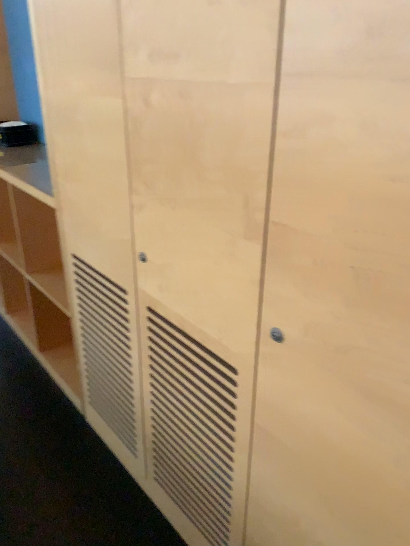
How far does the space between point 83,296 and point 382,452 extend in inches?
52.6

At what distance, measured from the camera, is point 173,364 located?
4.58ft

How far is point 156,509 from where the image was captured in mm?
1727

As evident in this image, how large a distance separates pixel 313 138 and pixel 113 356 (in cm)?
128

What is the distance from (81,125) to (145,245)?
48 centimetres

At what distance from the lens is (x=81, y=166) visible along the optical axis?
1.54 meters

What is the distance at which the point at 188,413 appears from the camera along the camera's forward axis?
4.59 ft

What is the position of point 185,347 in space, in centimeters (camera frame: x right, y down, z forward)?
(-5, 23, 131)

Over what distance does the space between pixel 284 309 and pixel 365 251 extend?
0.23m

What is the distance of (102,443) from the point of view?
6.60ft

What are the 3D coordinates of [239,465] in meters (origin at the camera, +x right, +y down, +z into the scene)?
(0.10, 0.54, 1.24)

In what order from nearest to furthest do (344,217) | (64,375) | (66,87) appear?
(344,217) < (66,87) < (64,375)

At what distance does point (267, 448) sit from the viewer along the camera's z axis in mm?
1097

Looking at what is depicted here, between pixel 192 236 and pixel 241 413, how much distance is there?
48 cm

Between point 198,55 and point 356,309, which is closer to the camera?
point 356,309

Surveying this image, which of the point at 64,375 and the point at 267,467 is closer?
the point at 267,467

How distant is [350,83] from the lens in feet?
2.25

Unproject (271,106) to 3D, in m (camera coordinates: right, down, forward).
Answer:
(0.12, -0.29, 0.81)

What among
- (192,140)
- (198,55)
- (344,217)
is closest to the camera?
(344,217)

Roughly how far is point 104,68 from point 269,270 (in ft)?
2.50

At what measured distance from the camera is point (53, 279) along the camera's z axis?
7.81ft

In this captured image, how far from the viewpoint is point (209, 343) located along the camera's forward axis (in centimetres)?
115

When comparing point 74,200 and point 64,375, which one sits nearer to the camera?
point 74,200
